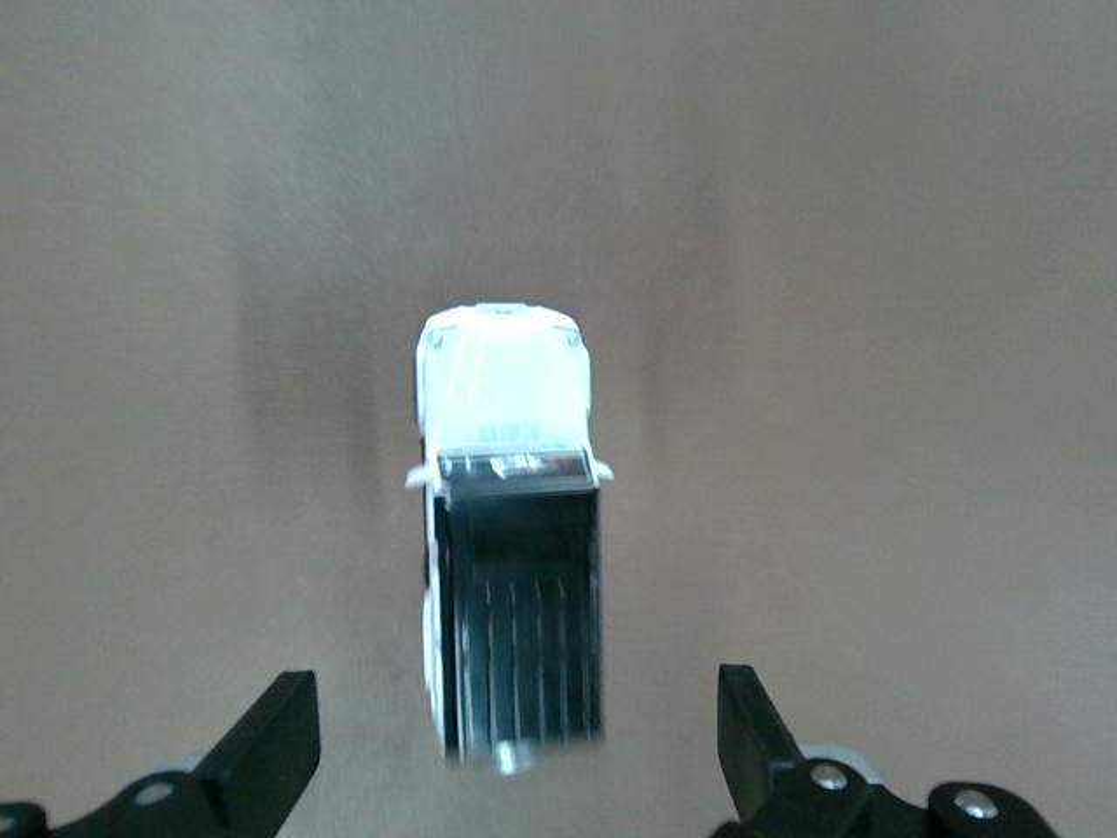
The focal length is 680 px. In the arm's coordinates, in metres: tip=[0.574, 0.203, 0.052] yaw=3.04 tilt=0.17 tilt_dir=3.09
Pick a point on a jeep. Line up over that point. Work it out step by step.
Jeep: at (510, 559)
Spot straight below the gripper: (521, 682)
Offset right in the image: about -0.003 m
Offset up in the image: about 0.035 m
Image right, in the arm's axes = (cos(yaw), sin(yaw)) = (cos(3.04), sin(3.04)) = (-0.995, 0.101)
Image up, in the arm's axes = (-sin(yaw), cos(yaw)) = (-0.101, -0.995)
Move = offset right * image right + offset up * image up = -0.003 * (-0.995, 0.101) + 0.035 * (-0.101, -0.995) = (-0.001, -0.035) m
New position = tip + move = (0.574, 0.203) + (-0.001, -0.035) = (0.573, 0.168) m
Distance to move = sqrt((-0.001)^2 + (-0.035)^2) = 0.035 m
Lined up before the move (within 0.02 m)? 0.035 >= 0.02, so no
